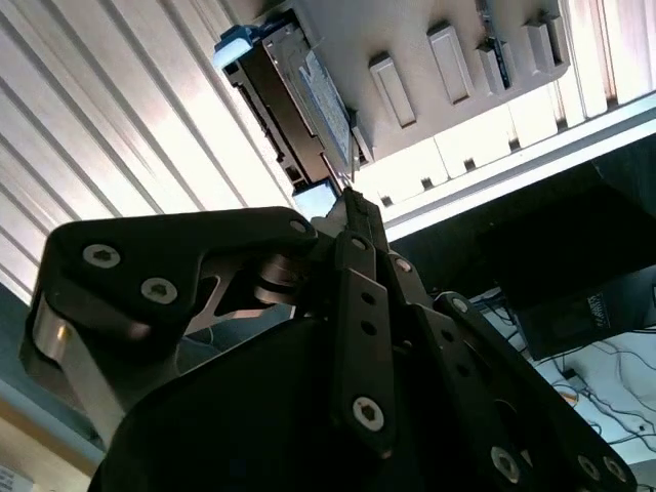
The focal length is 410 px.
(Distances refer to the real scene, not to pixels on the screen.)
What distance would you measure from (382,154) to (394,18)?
10.2 centimetres

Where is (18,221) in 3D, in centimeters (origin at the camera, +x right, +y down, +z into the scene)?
(-30.5, -2.1, 39.8)

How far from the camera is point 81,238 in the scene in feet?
0.251

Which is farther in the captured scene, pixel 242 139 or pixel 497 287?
pixel 497 287

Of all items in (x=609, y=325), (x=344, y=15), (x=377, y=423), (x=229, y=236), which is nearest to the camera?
(x=377, y=423)

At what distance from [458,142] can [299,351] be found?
1.014 feet

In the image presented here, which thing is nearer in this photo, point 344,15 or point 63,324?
point 63,324

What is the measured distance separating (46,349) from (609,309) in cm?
122.1

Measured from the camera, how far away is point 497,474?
6.3 centimetres

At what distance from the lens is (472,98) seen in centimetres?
30.9

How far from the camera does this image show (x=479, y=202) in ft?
1.224

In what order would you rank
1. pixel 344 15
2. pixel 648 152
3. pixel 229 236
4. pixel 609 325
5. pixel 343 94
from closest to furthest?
pixel 229 236 → pixel 344 15 → pixel 343 94 → pixel 609 325 → pixel 648 152

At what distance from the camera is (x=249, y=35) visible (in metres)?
0.168

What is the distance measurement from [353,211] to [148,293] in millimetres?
86

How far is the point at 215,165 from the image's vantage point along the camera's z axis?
0.363 metres

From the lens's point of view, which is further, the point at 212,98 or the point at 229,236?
the point at 212,98

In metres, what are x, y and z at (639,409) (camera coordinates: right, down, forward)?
(1.212, 0.644, 1.558)

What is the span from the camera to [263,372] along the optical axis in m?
0.072

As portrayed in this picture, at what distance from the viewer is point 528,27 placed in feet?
0.936

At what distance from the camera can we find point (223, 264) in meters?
0.097

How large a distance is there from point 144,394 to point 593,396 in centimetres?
188.7

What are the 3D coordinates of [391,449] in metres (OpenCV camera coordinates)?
(0.010, 0.032, 0.062)

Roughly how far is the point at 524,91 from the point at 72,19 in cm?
35.0
